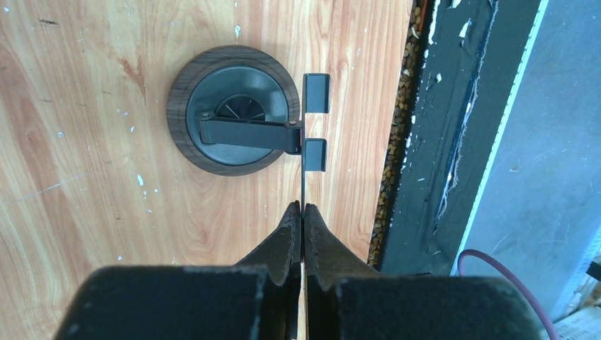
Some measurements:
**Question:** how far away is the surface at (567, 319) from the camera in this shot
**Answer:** roughly 659 mm

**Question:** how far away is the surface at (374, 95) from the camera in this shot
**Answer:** roughly 262 mm

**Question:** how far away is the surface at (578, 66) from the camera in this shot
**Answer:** roughly 337 mm

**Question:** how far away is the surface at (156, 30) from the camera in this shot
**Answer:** roughly 186 mm

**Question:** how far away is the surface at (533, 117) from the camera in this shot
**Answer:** roughly 345 mm

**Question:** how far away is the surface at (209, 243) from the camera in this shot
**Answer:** roughly 264 mm

